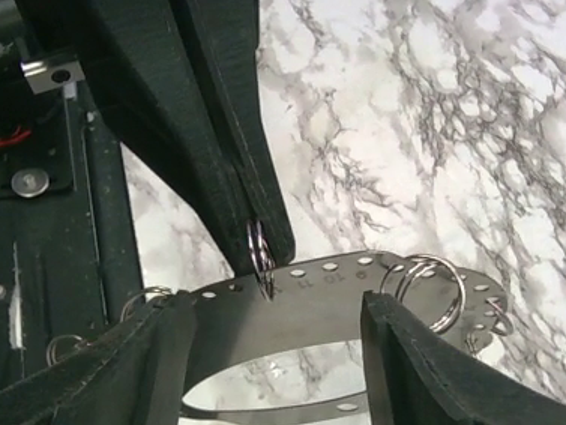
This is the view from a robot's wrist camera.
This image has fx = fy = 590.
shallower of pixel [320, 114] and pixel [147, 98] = pixel [147, 98]
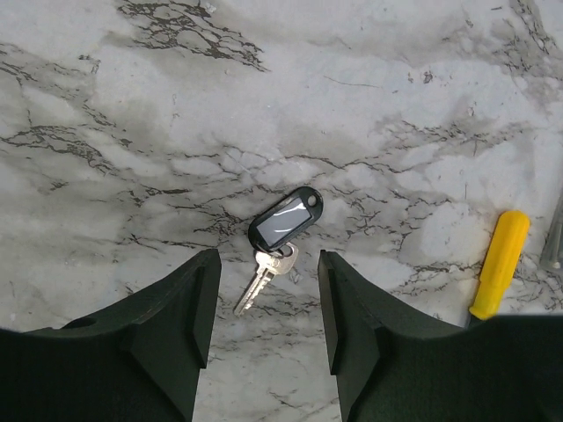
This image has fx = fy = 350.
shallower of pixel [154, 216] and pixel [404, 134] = pixel [154, 216]
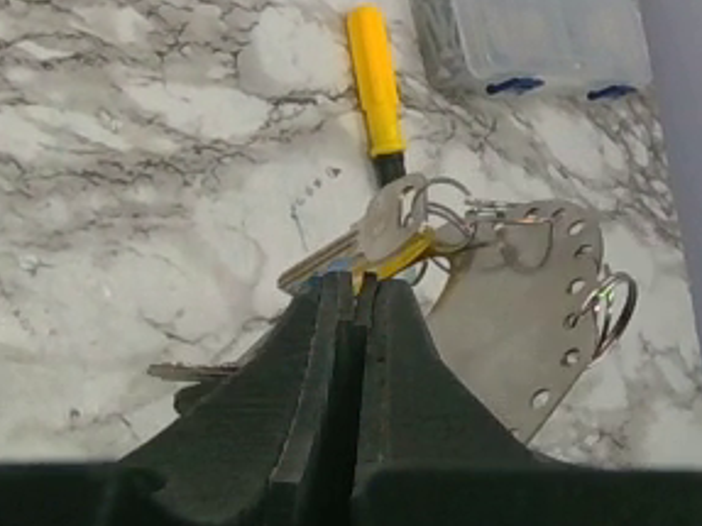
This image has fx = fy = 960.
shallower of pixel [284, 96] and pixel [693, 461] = pixel [284, 96]
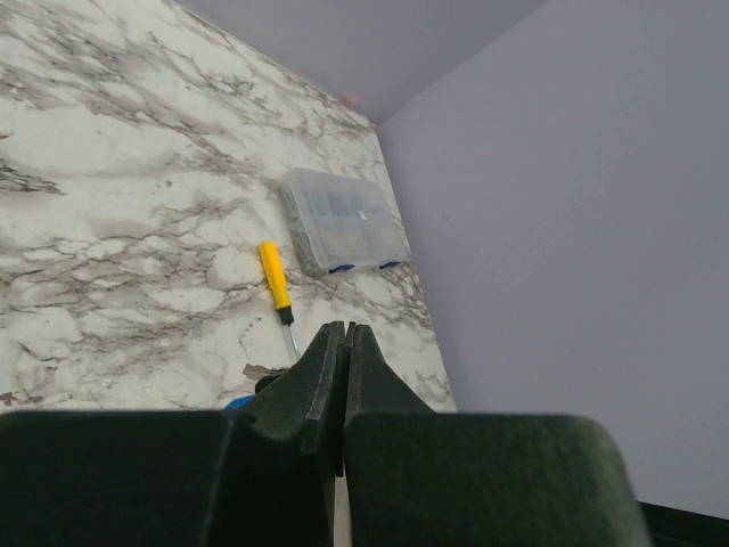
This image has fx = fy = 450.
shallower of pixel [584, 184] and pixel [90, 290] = pixel [90, 290]
